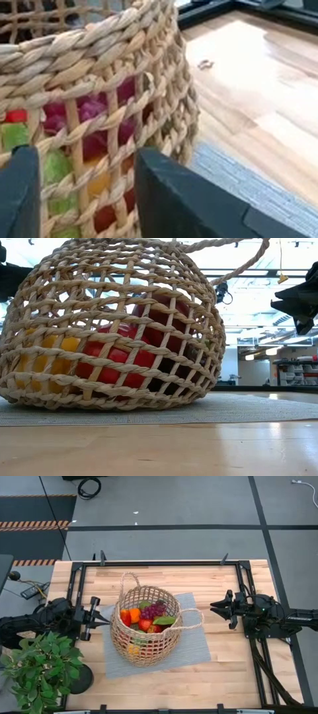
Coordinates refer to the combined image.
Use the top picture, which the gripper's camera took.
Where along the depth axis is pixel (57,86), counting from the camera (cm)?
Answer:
20.9 centimetres
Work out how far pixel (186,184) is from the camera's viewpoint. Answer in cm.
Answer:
8.7 centimetres
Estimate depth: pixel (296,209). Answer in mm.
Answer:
359 millimetres
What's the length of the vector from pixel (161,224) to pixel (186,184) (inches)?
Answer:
0.4 inches
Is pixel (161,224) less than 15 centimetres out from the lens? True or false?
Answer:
True
